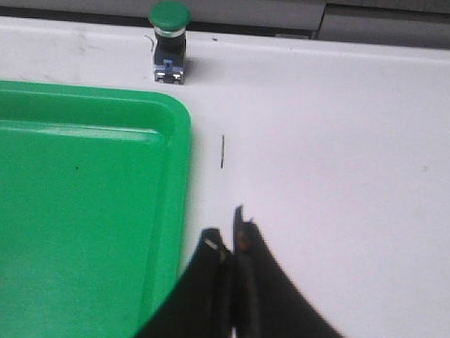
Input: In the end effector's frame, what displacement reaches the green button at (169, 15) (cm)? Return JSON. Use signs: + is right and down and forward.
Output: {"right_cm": -5.4, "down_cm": -2.1, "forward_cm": 33.9}
